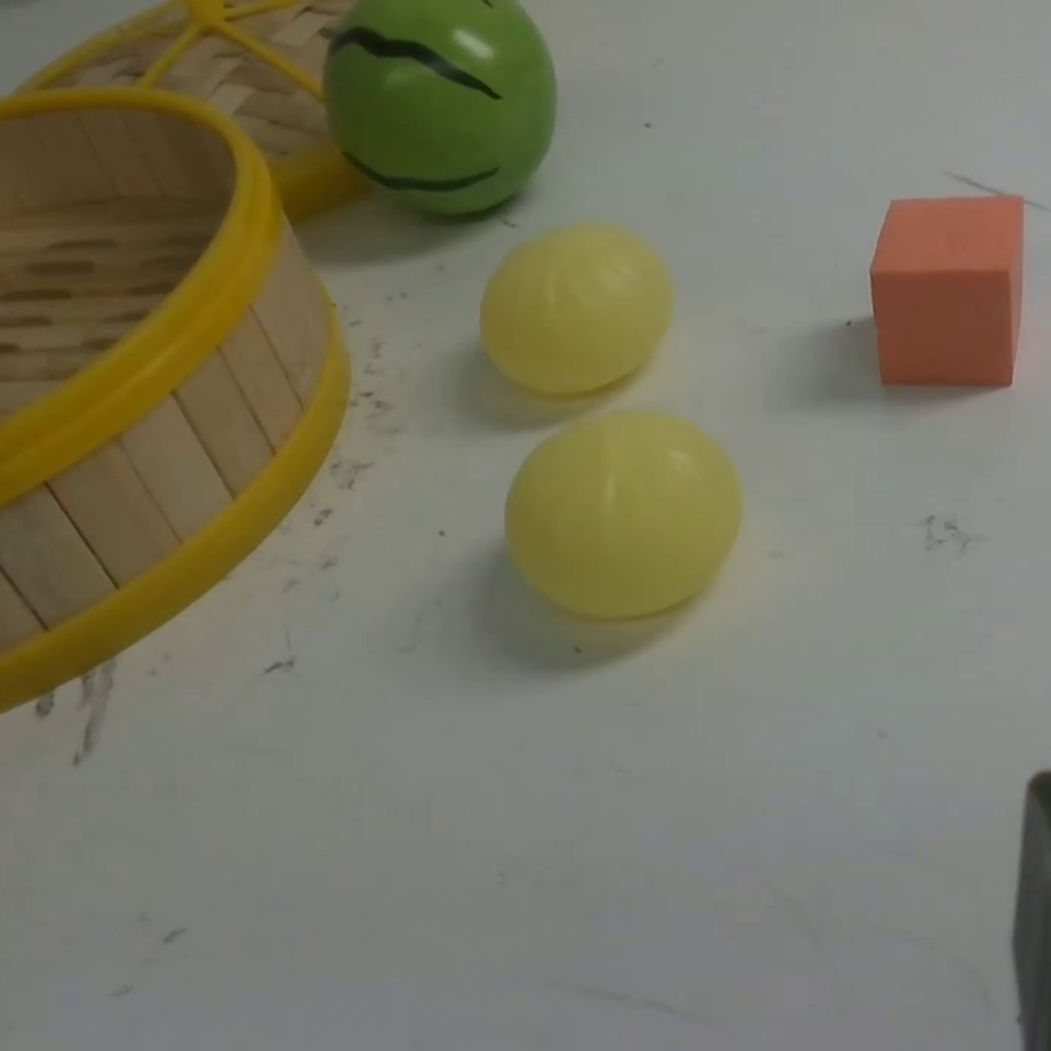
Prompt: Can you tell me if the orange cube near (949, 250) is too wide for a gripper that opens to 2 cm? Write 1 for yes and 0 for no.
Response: 1

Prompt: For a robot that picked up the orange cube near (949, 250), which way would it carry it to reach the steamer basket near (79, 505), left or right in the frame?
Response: left

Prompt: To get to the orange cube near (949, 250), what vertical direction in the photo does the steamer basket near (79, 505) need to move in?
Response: up

